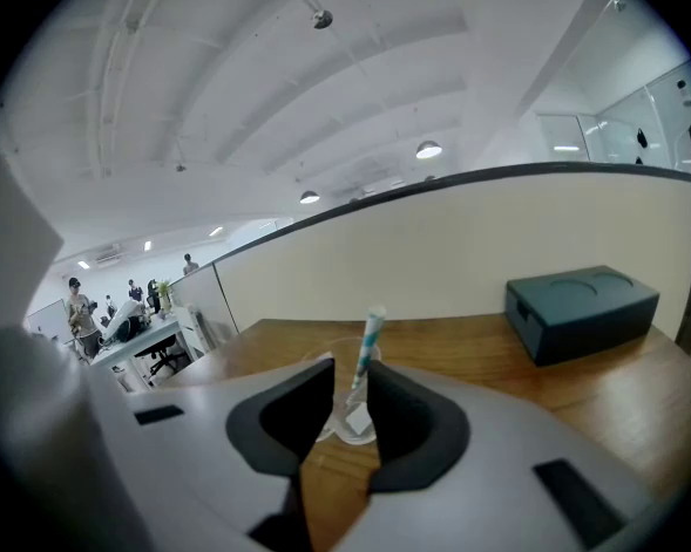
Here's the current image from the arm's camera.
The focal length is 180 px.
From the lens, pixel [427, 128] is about 350 cm away.
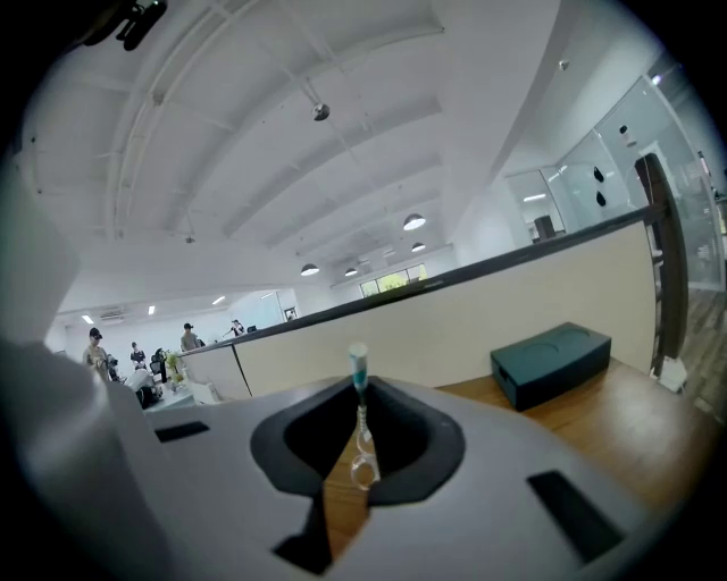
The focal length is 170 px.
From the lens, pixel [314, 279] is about 682 cm away.
